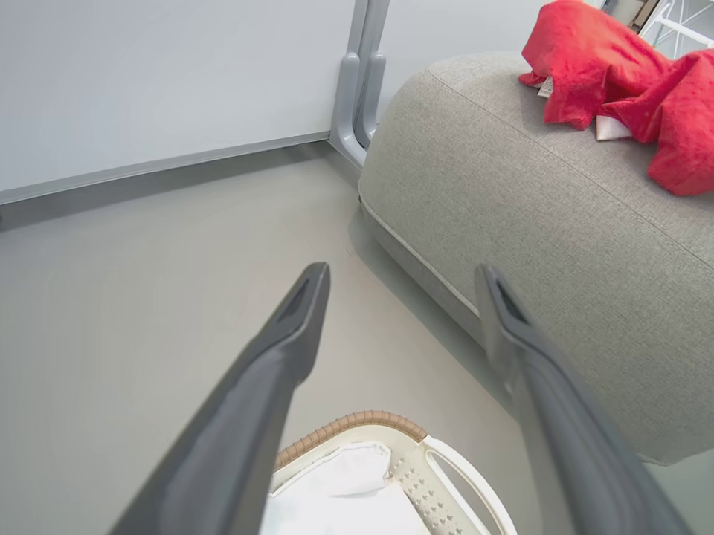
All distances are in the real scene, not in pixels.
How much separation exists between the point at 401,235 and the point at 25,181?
50.2 centimetres

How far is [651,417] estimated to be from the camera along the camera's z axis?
1.140 feet

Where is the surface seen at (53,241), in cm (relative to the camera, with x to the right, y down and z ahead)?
(-42.9, -3.8, 54.2)

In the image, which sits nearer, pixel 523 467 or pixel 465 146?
pixel 465 146

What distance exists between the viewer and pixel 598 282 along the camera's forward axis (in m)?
0.34

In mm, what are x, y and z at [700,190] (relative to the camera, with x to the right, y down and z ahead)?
(322, -72, 302)

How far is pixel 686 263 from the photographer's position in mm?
298

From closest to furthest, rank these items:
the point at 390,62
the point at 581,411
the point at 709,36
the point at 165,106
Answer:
the point at 581,411 → the point at 165,106 → the point at 390,62 → the point at 709,36

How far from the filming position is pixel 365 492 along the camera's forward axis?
1.212 ft

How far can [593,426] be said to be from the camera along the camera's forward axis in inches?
2.31

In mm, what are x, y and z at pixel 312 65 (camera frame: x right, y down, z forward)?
(-77, -354, 628)

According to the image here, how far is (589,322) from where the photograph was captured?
0.36 m

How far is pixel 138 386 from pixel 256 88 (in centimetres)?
46.6

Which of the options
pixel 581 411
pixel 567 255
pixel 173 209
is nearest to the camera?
pixel 581 411

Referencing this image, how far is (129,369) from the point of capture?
455 millimetres

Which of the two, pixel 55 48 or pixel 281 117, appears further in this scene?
pixel 281 117

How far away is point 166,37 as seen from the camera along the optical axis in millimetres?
472

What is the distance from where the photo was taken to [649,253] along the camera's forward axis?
0.31 metres

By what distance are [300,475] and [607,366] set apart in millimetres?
323

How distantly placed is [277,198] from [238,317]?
0.873 feet

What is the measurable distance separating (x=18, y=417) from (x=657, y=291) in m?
0.66

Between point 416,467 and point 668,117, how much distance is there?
40.1cm
